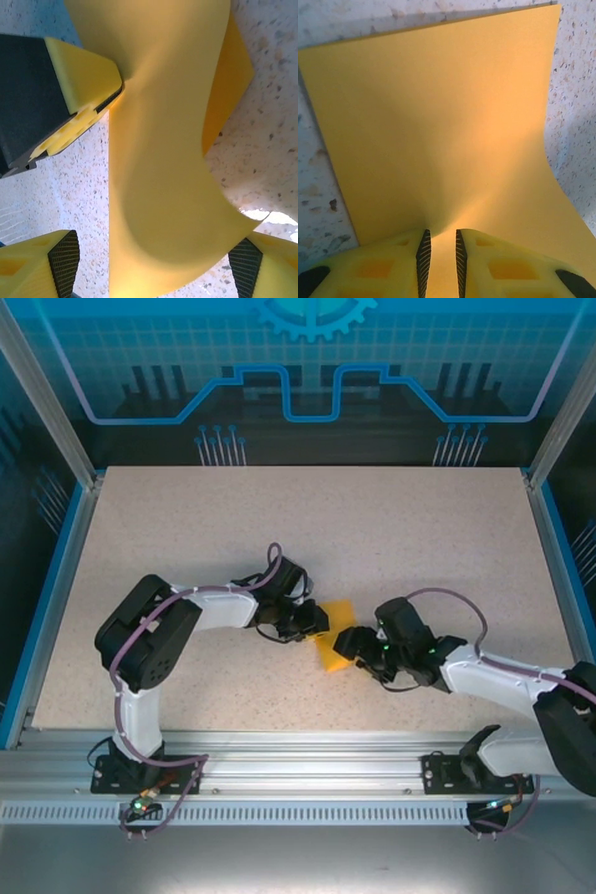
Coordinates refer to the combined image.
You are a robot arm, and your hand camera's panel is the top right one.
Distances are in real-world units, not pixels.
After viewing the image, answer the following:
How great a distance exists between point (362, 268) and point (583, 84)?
0.454 ft

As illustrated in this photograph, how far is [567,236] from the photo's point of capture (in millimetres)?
129

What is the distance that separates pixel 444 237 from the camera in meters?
0.10

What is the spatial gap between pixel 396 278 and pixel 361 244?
0.83 inches

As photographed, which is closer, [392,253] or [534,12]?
[392,253]

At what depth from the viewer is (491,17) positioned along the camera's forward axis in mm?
79

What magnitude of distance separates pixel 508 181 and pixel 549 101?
4.2 cm

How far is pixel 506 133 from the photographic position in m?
0.10

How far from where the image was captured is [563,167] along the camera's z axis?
161 mm

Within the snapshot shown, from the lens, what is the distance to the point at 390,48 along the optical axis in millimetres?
61

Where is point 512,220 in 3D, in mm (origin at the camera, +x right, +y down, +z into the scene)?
(31, 34, 125)

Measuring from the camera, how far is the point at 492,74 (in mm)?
87

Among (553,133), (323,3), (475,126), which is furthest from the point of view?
(553,133)

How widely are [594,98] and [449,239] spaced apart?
0.410 ft

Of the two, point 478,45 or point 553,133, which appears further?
point 553,133

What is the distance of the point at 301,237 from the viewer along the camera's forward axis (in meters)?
0.06

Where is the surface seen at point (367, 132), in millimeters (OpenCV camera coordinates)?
(-20, -4, 64)

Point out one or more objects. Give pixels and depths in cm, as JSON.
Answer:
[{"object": "sheet", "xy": [438, 120], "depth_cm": 7.8}]
